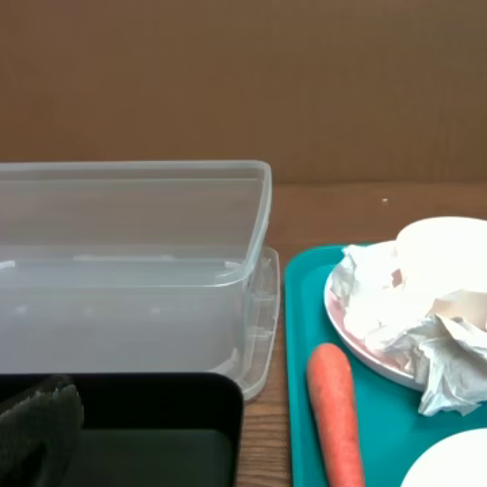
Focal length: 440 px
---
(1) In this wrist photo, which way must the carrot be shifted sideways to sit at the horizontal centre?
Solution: left
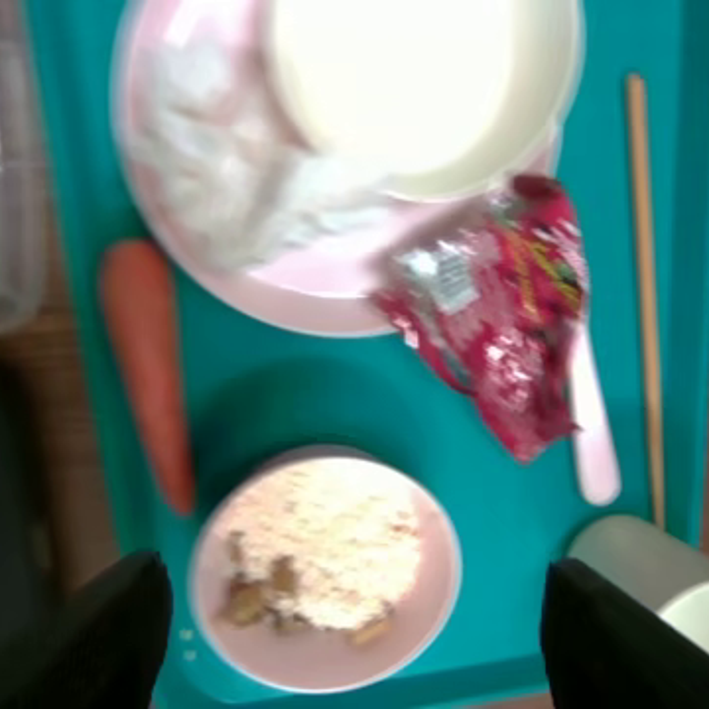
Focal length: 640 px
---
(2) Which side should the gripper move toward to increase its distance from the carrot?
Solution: right
